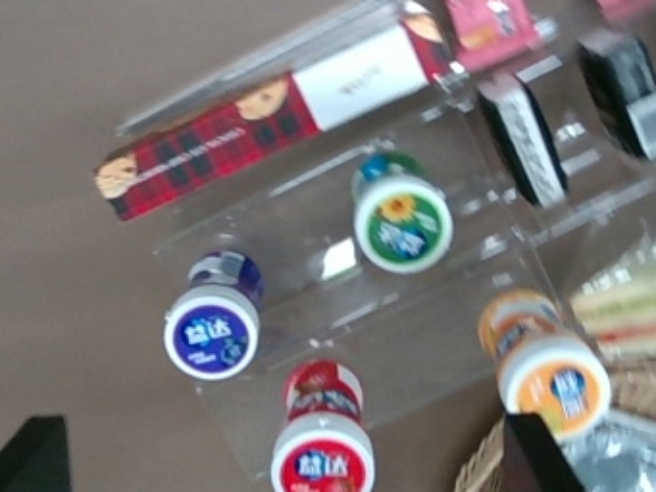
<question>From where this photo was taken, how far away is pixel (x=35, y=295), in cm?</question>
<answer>62.1 cm.</answer>
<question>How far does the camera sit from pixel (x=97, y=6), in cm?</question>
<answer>54.3 cm.</answer>
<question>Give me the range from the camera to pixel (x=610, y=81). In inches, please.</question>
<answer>16.8 in.</answer>
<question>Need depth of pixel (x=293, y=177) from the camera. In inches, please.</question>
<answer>21.8 in.</answer>
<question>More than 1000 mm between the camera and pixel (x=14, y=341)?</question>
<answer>No.</answer>
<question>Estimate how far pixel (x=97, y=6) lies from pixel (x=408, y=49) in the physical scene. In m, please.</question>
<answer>0.250 m.</answer>
